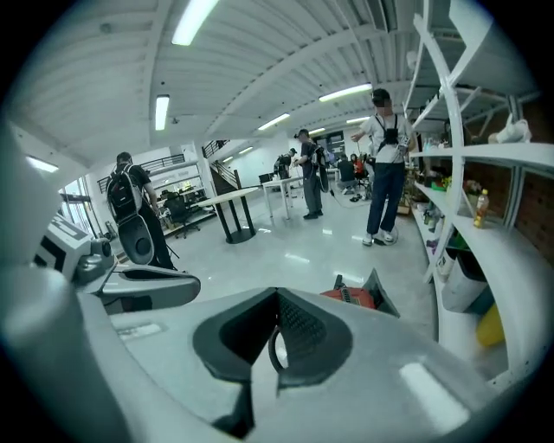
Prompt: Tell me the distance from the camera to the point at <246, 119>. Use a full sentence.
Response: The point at <246, 119> appears at a camera distance of 344 cm.

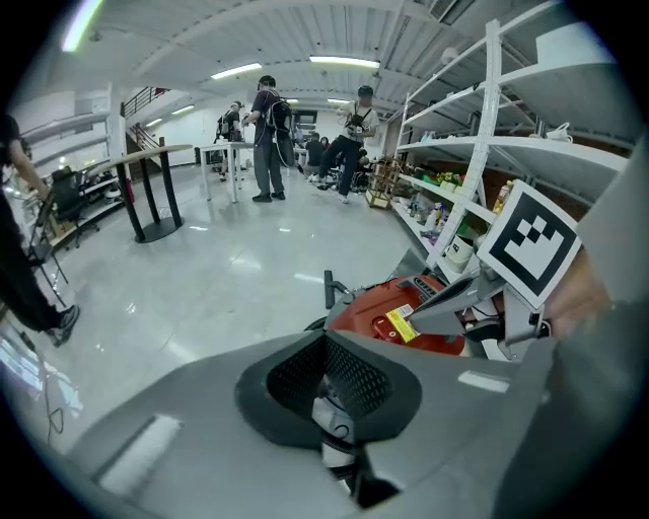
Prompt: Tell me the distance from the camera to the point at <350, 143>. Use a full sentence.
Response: The point at <350, 143> appears at a camera distance of 187 cm.

